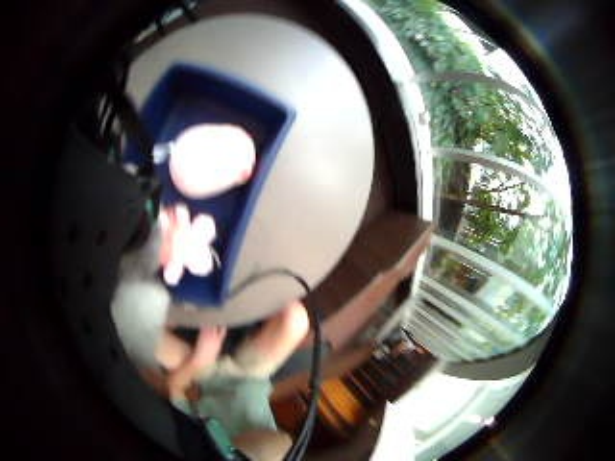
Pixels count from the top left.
- nearer to lens (point <258, 152> / point <375, 169>): point <258, 152>
- point <306, 145> depth (inches): 13
- which nearer point <198, 129> vs point <379, 206>: point <198, 129>
- point <329, 306>/point <306, 269> closer to camera: point <306, 269>
- range point <379, 206> to point <306, 145> (inches): 45
- Distance (point <198, 129>, point <306, 269>) (inches): 17
